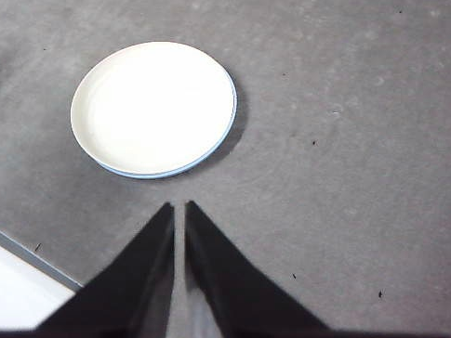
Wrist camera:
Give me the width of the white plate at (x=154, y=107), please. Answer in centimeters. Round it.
Around 21 centimeters across.
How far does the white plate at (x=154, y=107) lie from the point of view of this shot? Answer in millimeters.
Looks like 535 millimeters.
